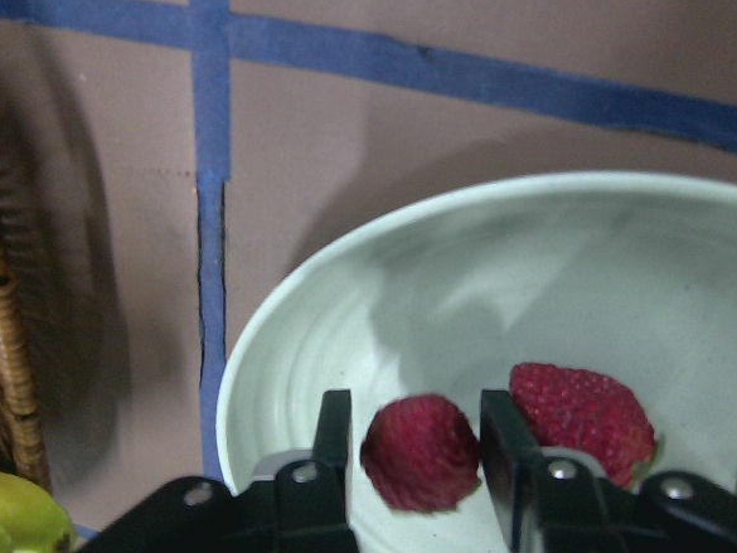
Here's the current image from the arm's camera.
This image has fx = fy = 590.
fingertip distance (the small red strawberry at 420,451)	21 mm
